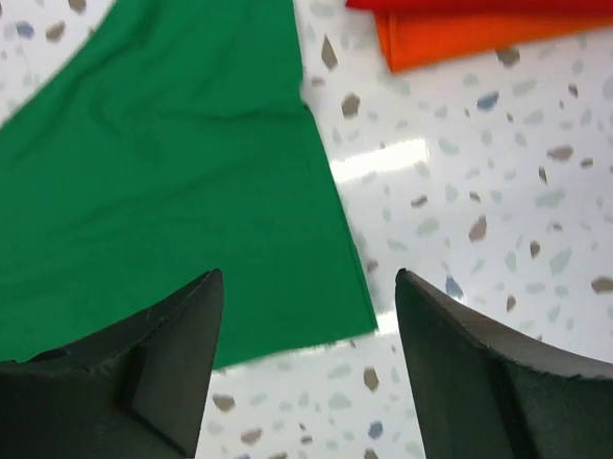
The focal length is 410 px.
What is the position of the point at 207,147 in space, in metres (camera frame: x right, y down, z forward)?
(-0.080, -0.067, 0.335)

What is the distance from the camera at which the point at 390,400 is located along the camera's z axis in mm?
346

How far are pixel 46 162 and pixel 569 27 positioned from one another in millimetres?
429

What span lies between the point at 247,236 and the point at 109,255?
11.8 cm

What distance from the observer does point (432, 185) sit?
0.332m

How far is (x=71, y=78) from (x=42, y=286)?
0.579 ft

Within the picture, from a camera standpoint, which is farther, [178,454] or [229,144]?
[229,144]

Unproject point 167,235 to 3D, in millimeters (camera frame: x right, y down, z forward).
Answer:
(-116, 5, 342)

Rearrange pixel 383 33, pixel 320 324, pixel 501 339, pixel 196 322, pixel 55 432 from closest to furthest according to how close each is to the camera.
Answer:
1. pixel 55 432
2. pixel 501 339
3. pixel 196 322
4. pixel 383 33
5. pixel 320 324

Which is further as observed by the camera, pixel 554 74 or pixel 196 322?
pixel 554 74

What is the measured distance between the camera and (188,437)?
10.8cm

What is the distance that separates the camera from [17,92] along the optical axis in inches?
13.41

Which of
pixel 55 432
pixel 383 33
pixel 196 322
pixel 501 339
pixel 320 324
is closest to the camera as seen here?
pixel 55 432

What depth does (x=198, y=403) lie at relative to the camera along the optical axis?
0.116 m

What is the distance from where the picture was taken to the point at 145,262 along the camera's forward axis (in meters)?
0.344

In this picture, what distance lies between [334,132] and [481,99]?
12.1 centimetres

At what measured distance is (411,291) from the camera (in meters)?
0.129

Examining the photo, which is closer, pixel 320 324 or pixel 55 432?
pixel 55 432

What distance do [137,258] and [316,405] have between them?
19.6cm

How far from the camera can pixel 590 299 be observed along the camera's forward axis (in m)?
0.333

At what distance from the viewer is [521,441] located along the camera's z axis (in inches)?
2.39

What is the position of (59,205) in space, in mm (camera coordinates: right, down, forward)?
(-207, -20, 344)

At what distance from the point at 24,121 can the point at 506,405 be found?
400mm
